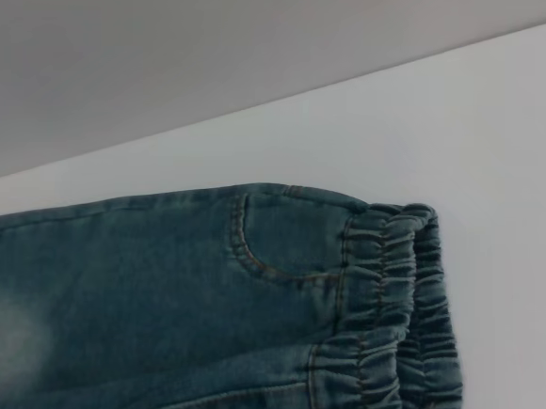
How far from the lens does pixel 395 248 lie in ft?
1.028

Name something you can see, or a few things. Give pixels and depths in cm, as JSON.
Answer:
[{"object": "waistband", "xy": [385, 305], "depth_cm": 30.1}]

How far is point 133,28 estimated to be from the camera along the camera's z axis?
392 millimetres

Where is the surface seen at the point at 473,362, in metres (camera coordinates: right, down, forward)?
(0.100, 0.079, 0.287)

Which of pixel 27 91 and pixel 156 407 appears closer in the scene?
pixel 156 407

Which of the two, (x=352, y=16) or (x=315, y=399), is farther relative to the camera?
(x=352, y=16)

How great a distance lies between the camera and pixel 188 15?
38.8cm

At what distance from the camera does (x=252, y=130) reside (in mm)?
446

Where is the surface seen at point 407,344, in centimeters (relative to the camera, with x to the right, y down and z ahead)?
(6.9, 7.2, 29.4)

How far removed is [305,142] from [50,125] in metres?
0.212

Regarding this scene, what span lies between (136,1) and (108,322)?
209mm

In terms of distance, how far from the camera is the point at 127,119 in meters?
0.467

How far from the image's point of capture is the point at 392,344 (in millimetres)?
275

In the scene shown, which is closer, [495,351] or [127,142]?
[495,351]

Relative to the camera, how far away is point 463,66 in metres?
0.414

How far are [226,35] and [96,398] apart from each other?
0.252 m

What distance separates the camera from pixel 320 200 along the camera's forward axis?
36.0cm

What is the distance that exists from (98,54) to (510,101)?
0.285m
